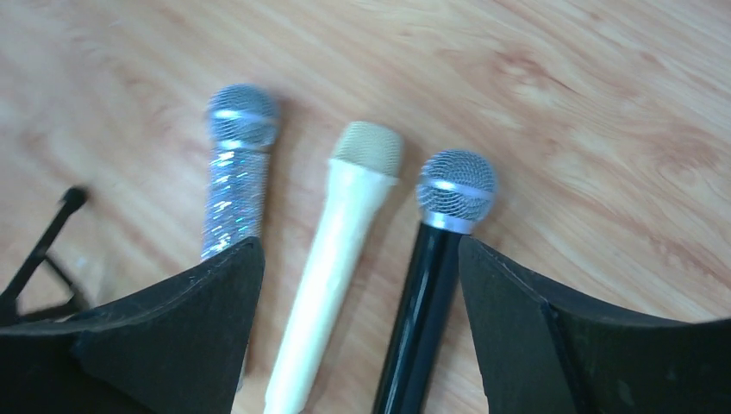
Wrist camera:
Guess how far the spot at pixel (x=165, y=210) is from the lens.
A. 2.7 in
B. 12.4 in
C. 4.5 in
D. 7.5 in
B
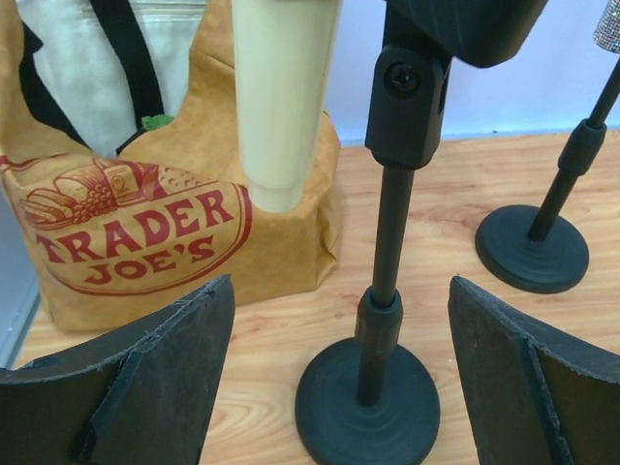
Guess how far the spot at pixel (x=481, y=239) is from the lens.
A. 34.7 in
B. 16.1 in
B
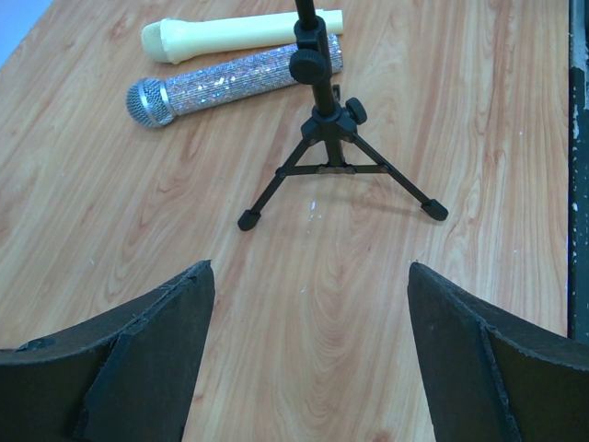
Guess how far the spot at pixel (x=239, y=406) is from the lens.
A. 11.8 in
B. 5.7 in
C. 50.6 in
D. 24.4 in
A
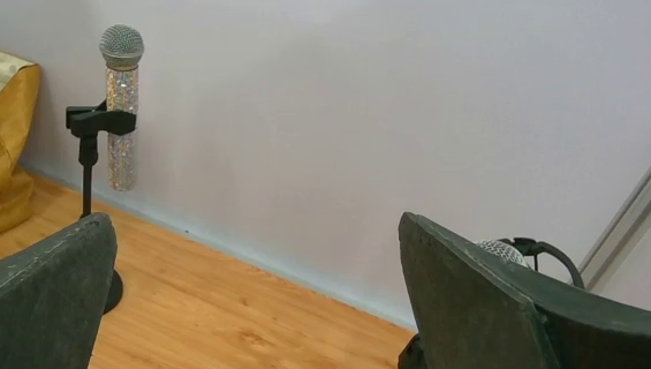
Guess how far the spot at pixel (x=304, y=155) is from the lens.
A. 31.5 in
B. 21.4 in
A
